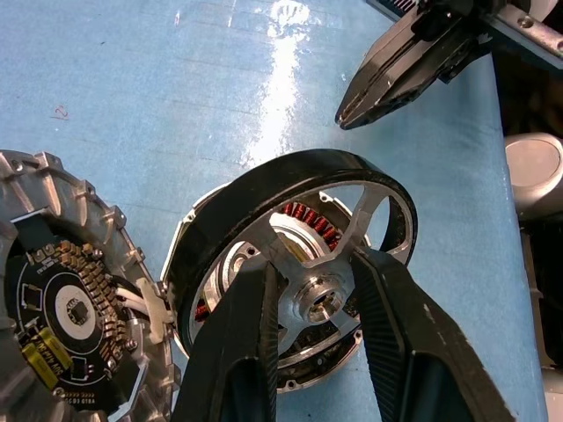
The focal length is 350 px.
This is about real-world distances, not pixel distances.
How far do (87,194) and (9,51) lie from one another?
0.585ft

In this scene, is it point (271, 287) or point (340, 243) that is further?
point (340, 243)

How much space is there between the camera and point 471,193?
0.725 feet

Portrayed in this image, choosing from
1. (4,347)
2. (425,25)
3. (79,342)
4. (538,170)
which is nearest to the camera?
(4,347)

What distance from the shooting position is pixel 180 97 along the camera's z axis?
8.47 inches

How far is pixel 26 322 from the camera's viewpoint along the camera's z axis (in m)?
0.078

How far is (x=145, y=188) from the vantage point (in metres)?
0.190

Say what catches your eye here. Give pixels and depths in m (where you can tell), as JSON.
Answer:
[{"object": "spoked rotor", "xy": [290, 238]}, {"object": "lid", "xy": [369, 178], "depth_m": 0.091}]

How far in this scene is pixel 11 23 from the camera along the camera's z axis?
0.718 ft

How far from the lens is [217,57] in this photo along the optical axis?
23.0 cm

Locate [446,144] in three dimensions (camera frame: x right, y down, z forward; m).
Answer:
(0.110, -0.046, 0.231)

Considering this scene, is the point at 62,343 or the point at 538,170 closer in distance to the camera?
the point at 62,343

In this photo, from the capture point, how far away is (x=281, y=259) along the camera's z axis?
3.77 inches

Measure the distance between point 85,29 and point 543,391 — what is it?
354mm

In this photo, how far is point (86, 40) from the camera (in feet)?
0.730

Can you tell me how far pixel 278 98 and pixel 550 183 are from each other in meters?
0.278

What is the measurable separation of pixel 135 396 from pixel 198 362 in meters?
0.050

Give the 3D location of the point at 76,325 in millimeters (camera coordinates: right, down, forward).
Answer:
(-55, 30, 92)
